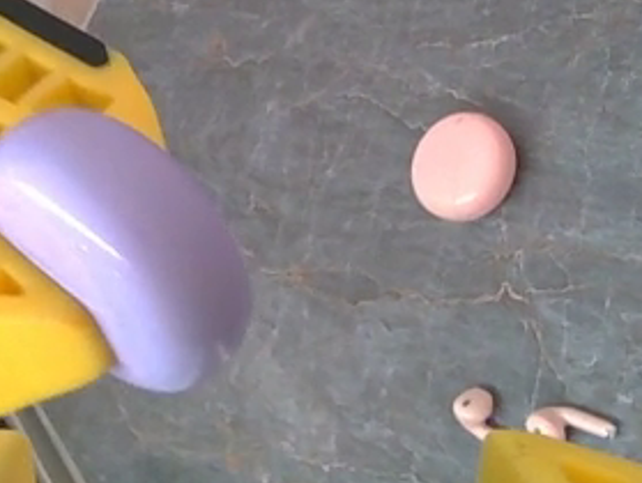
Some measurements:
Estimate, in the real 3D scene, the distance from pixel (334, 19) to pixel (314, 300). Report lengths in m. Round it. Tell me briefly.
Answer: From pixel (334, 19) to pixel (314, 300) it is 0.16 m.
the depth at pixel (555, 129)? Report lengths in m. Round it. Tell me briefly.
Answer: The camera is separated from pixel (555, 129) by 0.39 m.
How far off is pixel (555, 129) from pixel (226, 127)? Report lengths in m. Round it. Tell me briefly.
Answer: Measured in 3D, the distance from pixel (226, 127) to pixel (555, 129) is 0.22 m.
